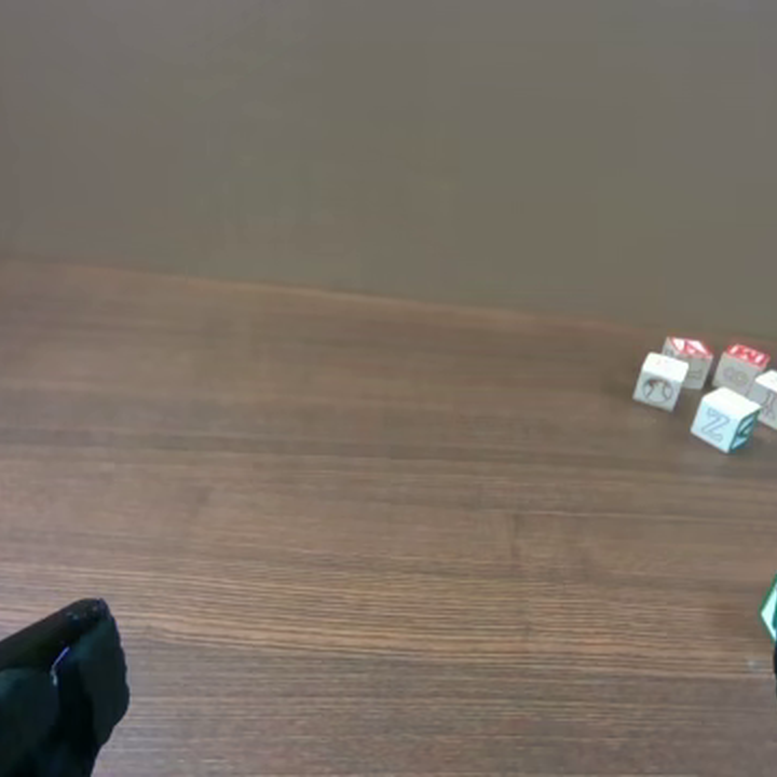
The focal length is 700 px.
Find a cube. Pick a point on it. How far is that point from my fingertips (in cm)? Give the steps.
Where the fingertips would meet: pixel (454, 637), depth ≈ 9.5 cm
Cube: pixel (726, 417), depth ≈ 46.8 cm
Ahead = object depth - fingertip depth = 46.8 - 9.5 = 37.3 cm
Right of the fingertips ≈ 17.8 cm
Down from the fingertips ≈ -1.5 cm
Straight-line distance = √(ahead² + right² + down²) = √(37.3² + 17.8² + (-1.5)²) = 41.4 cm
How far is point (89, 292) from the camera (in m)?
0.56
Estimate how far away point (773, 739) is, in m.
0.29
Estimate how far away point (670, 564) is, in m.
0.37
